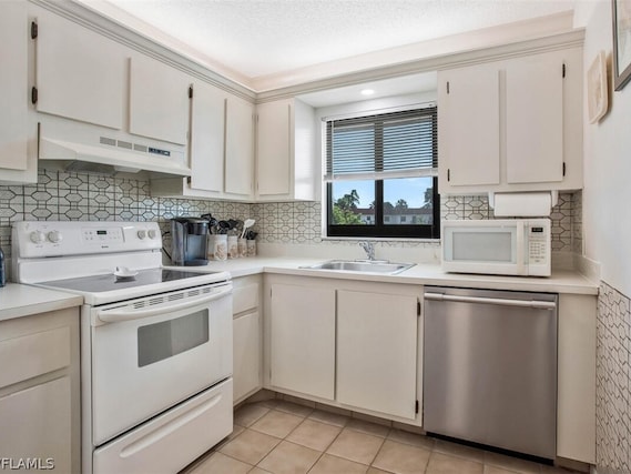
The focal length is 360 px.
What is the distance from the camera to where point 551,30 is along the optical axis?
214 cm

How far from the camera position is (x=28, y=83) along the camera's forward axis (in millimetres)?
1553

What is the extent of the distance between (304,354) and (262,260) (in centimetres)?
85

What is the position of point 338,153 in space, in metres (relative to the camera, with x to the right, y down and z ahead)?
(0.19, -0.68, 2.93)

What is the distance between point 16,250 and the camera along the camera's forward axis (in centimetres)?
170

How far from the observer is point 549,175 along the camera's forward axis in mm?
1891

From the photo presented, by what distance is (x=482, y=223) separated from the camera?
6.27 ft

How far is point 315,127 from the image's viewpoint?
2.96m

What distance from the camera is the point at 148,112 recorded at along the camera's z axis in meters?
2.01

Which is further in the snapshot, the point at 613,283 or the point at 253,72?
the point at 253,72

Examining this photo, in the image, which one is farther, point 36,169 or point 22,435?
point 36,169

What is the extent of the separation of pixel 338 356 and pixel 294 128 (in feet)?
5.43

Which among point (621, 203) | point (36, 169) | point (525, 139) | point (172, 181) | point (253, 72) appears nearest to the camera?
point (621, 203)

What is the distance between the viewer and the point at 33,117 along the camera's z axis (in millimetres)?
1572

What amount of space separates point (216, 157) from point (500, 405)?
2.23 metres

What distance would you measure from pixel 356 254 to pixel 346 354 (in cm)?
88

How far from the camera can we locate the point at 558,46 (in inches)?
73.3

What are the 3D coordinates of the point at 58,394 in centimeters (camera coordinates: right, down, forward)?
(-93, 57, 135)

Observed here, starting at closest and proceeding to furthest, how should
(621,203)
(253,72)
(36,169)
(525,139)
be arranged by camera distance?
(621,203) → (36,169) → (525,139) → (253,72)

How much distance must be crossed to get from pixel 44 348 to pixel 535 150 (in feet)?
7.88

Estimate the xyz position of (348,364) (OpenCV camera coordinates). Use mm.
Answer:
(198, 751, 2113)

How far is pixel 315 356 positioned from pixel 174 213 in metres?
1.38

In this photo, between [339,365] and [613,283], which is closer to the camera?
[613,283]
